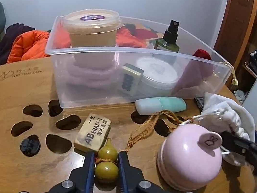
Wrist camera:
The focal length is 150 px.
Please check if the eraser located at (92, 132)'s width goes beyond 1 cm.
yes

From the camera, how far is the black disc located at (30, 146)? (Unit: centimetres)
12.8 cm

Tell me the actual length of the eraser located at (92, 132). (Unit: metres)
0.042 m

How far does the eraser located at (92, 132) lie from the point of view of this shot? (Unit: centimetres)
13.5 cm

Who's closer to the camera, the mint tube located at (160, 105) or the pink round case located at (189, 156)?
the pink round case

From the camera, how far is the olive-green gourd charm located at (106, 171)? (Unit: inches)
4.2 in

